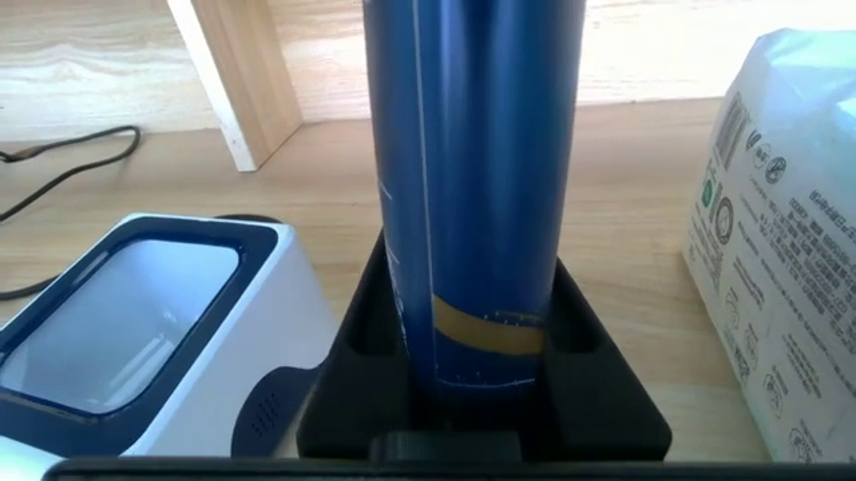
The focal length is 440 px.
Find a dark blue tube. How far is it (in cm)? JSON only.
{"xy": [474, 59], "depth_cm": 4.8}
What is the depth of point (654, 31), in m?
0.315
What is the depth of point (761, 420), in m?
0.130
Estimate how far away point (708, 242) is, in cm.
17.3
